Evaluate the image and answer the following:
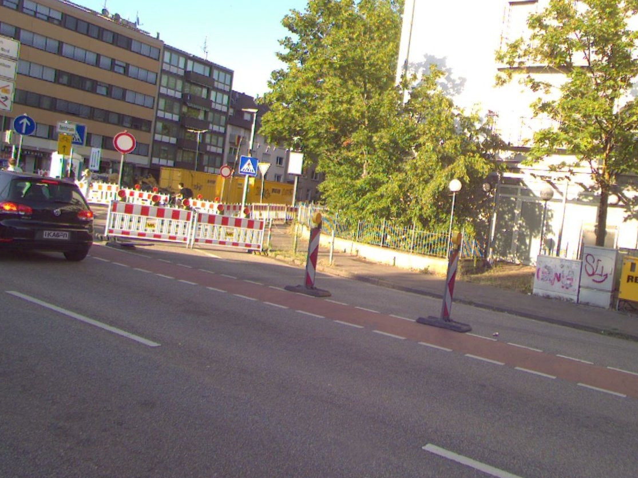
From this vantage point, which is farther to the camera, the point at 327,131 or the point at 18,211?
the point at 327,131

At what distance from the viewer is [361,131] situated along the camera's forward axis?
71.0ft

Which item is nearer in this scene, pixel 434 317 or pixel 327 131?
pixel 434 317

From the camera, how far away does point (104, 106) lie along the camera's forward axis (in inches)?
2630

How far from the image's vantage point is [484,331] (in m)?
8.90

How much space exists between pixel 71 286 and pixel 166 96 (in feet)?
224

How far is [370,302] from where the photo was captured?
35.1 feet

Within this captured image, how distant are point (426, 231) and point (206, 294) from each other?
37.6 feet

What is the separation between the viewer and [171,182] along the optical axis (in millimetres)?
45868

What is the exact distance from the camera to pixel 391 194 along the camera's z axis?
698 inches

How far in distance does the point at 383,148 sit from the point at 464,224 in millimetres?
3513

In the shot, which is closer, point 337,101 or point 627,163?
point 627,163

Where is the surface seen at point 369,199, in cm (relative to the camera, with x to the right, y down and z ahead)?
(172, -126, 1858)

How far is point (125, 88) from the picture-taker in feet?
225

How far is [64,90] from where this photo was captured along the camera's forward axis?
2485 inches

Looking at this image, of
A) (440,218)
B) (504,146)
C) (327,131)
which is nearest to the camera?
(440,218)

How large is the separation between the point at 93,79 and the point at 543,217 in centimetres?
5868

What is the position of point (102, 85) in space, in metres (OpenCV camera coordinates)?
(-23.62, -16.46, 66.41)

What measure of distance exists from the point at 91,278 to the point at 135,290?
3.15 feet

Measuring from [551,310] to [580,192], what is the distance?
8057 millimetres

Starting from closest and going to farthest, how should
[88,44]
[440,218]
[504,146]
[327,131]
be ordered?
[440,218]
[504,146]
[327,131]
[88,44]

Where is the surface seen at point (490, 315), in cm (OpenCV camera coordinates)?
(340, 147, 1089)

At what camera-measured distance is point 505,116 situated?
22.0 meters
